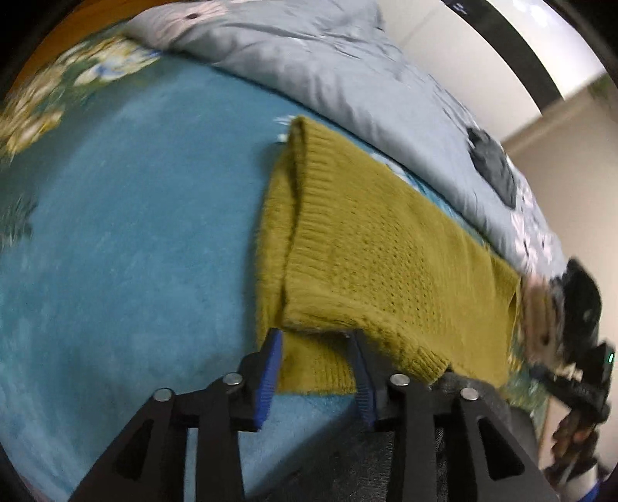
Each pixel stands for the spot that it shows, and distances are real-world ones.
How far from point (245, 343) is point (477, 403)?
0.484 ft

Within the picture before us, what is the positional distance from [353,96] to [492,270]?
358 mm

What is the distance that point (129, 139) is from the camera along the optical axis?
6.18 inches

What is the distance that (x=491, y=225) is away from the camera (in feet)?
1.24

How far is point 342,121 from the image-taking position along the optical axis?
0.954 ft

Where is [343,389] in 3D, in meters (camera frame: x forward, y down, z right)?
(0.155, 0.085, 0.022)

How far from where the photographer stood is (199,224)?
172 mm

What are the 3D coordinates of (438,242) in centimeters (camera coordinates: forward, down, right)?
(26.1, -3.5, 15.4)

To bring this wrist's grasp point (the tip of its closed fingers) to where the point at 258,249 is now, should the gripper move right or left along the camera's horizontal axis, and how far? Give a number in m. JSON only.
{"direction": "left", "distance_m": 0.040}

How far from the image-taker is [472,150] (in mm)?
455

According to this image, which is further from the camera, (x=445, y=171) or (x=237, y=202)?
(x=445, y=171)

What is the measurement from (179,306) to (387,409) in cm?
14.6

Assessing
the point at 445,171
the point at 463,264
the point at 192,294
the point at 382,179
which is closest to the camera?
the point at 192,294

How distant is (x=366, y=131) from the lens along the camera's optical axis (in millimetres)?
296

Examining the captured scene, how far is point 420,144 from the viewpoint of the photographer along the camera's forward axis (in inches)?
12.58

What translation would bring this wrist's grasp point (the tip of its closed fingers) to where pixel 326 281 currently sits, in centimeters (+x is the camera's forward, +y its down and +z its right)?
(3.9, -2.8, 1.0)

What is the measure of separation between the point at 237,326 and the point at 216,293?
28 mm

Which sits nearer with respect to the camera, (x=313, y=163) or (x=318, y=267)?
(x=318, y=267)

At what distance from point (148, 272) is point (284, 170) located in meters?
0.14

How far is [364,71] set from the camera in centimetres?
35.0

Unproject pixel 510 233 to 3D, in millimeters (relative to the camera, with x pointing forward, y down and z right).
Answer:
(411, -89, 465)

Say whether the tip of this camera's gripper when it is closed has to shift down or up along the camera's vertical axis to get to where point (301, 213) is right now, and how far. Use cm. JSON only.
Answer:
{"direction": "up", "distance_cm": 8.0}

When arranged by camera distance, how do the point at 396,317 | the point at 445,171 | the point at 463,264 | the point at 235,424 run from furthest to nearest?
1. the point at 445,171
2. the point at 463,264
3. the point at 396,317
4. the point at 235,424

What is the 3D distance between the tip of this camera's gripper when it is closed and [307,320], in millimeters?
16

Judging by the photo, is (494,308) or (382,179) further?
(494,308)

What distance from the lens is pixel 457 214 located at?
14.76 inches

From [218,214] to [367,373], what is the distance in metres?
0.17
